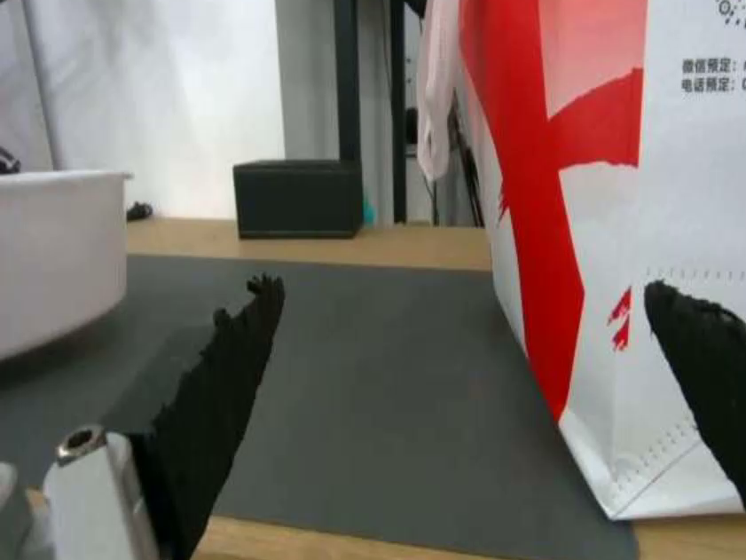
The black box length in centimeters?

21.2 centimetres

